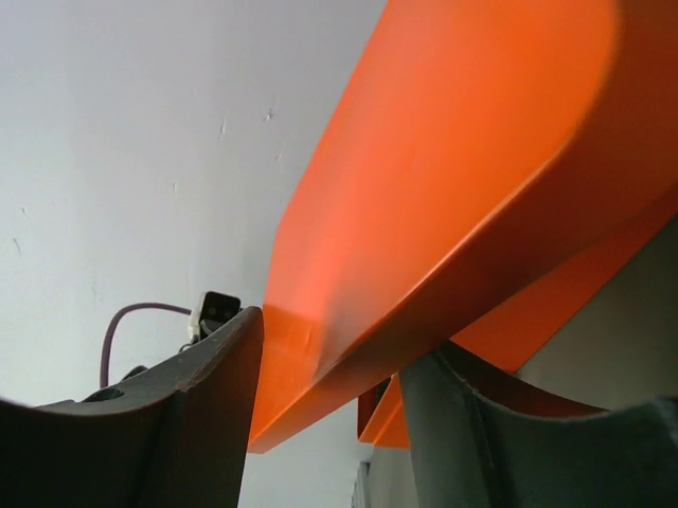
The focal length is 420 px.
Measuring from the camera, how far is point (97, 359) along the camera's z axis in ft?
2.049

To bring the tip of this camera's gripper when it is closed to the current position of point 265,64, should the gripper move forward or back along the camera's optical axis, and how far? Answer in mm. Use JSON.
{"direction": "forward", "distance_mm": 351}

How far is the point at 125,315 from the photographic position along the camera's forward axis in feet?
1.985

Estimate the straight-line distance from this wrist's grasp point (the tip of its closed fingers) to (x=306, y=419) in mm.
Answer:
42

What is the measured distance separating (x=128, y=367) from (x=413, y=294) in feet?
2.180

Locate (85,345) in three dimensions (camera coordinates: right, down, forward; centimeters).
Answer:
(-38.0, 13.2, 61.6)

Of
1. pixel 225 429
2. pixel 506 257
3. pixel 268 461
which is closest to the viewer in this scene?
pixel 506 257

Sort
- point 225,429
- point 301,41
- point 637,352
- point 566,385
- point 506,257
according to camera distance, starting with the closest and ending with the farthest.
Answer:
point 506,257 → point 225,429 → point 637,352 → point 566,385 → point 301,41

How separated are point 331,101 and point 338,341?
45.4cm

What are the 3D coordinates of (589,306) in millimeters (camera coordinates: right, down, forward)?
(100, 20, 165)

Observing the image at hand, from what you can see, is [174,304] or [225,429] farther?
[174,304]

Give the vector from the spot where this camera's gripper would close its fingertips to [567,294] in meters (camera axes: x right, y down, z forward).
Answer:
(0.095, -0.005, 0.016)

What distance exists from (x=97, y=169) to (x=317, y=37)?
32.9cm

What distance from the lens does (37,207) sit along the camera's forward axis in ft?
1.810

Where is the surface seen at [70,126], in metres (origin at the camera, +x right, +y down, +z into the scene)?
(-0.342, -0.167, 0.522)

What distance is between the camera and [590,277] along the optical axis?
15.6 centimetres

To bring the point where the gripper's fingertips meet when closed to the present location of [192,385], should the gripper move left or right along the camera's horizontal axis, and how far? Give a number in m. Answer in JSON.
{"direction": "left", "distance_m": 0.024}

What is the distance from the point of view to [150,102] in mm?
514

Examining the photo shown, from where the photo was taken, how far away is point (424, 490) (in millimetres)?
101

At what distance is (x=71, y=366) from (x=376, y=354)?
0.687m

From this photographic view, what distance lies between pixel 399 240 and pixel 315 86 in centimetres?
46.3

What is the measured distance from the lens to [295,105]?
51.5 centimetres

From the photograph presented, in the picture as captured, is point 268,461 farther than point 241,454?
Yes

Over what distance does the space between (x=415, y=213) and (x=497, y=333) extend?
12.1 cm

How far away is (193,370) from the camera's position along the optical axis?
0.086 metres

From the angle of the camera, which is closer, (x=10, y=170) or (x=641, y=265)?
(x=641, y=265)

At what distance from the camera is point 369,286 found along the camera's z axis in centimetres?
10.6
